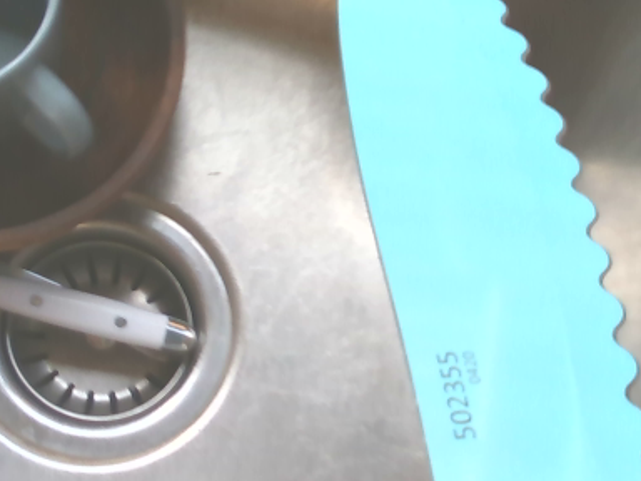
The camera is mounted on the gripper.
Quick check: how far is the spot at pixel (209, 44) from the spot at pixel (391, 379)? [cm] Tell me briefly.
Answer:
Around 17.0 centimetres.
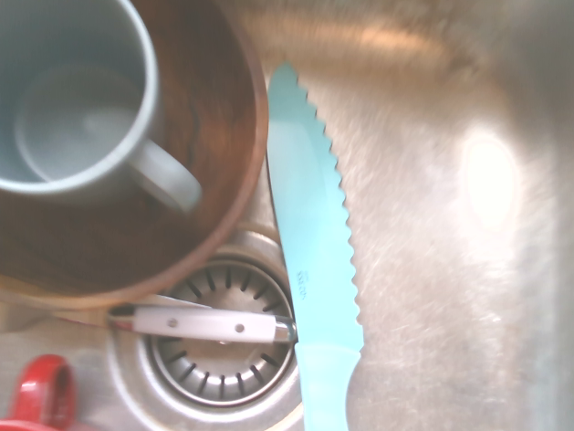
Quick check: how far is the spot at pixel (259, 344) from the grey mug at (72, 105)? [cm] Tell me briefly.
Answer:
Around 15.8 centimetres.
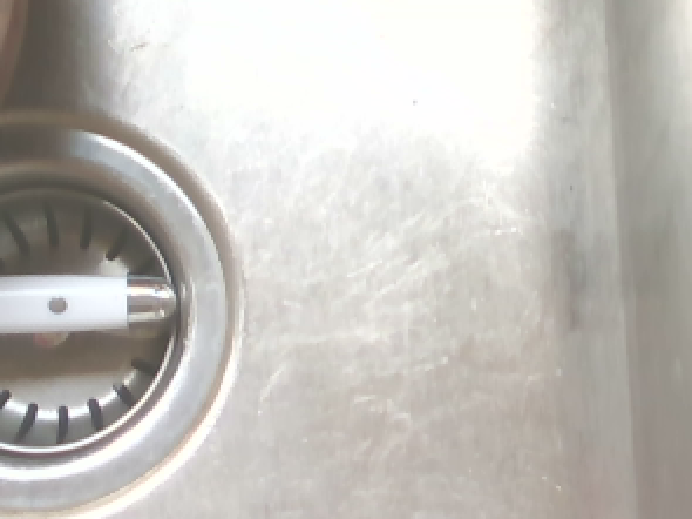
Quick check: how far is the spot at pixel (193, 160) from the drain at (41, 348)? [cm] Tell me briefly.
Answer:
Around 7.1 centimetres.
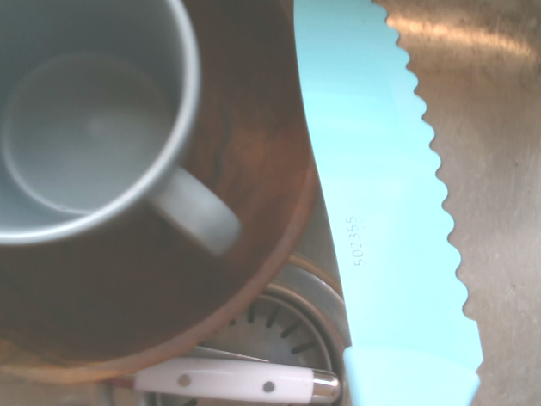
Quick check: how far is the white-handled utensil at (229, 382) from the grey mug at (82, 126)? [cm] Tell me briefly.
Answer:
Around 12.0 centimetres.
